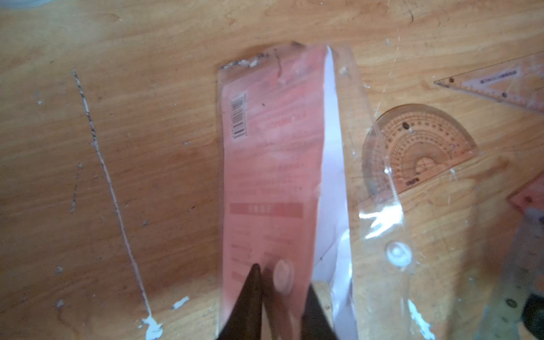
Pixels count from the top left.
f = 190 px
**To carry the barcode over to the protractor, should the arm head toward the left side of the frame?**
no

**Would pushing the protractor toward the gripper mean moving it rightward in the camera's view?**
no

